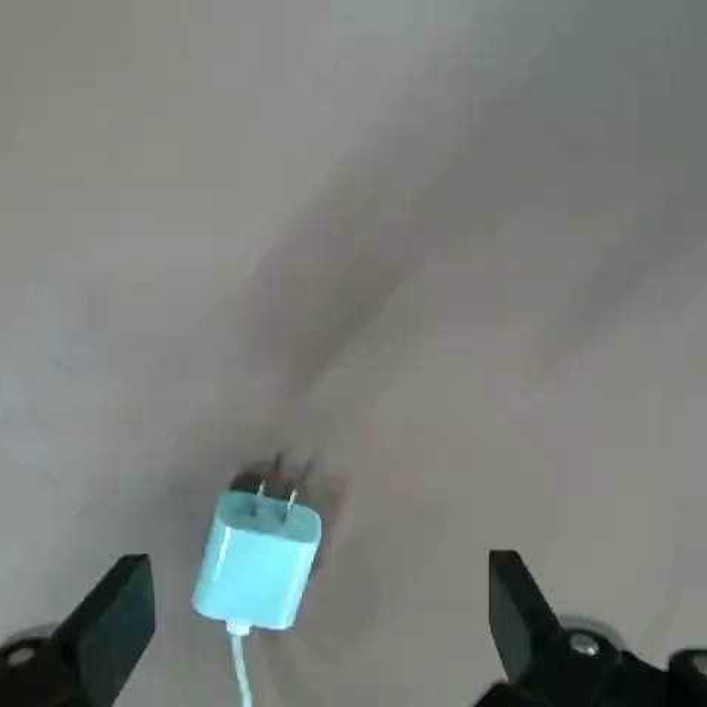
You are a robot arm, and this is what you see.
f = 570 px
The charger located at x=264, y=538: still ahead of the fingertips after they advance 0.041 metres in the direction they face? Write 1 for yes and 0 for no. 1
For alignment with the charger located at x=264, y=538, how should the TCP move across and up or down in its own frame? Left 27 millimetres, down 22 millimetres.
